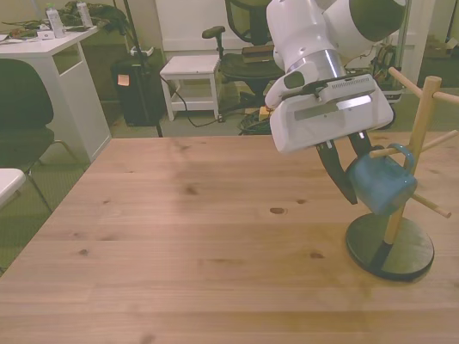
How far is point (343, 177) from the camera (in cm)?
49.3
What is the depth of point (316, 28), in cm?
51.0
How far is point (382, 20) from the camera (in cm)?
50.0
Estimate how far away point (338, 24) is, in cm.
53.8
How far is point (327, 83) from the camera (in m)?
0.503
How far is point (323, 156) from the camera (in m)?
0.505
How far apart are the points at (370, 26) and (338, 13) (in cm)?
5.9
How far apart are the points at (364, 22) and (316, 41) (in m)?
0.078
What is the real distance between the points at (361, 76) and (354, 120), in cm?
9.2
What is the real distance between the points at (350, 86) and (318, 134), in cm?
10.2
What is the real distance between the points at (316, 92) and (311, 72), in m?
0.032
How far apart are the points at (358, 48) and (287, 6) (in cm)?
13.5
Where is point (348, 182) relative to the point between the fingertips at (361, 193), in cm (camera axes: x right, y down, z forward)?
-2.3, -1.6, -1.4
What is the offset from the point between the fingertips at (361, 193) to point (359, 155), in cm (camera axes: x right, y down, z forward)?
0.1, -5.7, 1.1
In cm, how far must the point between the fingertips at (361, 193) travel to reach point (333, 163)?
6.4
